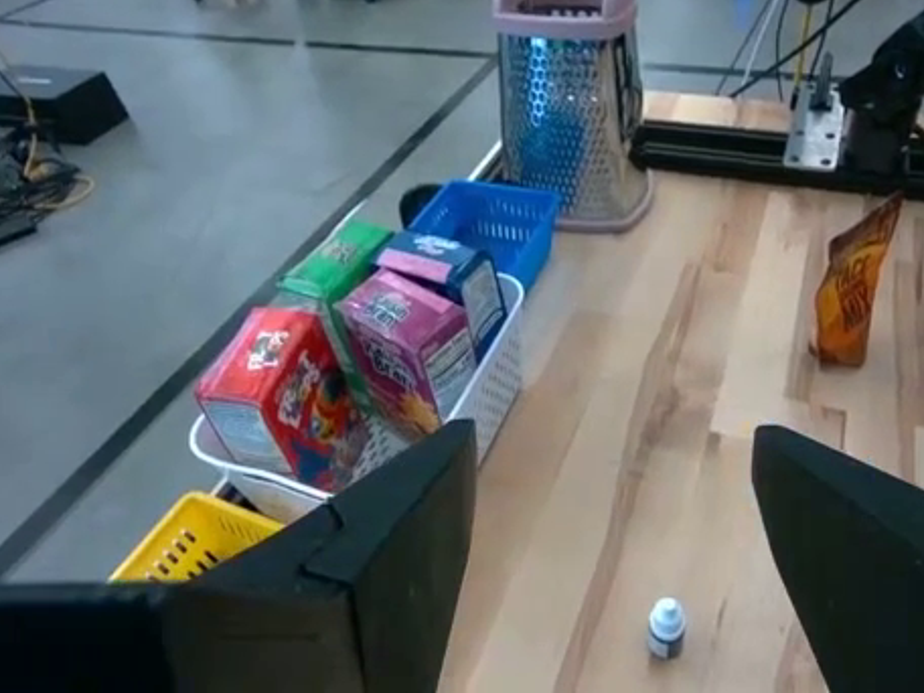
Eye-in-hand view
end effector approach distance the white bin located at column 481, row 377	27.1 centimetres
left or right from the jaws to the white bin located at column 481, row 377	left
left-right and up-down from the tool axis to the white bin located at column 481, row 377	left by 5.7 centimetres, down by 10.6 centimetres
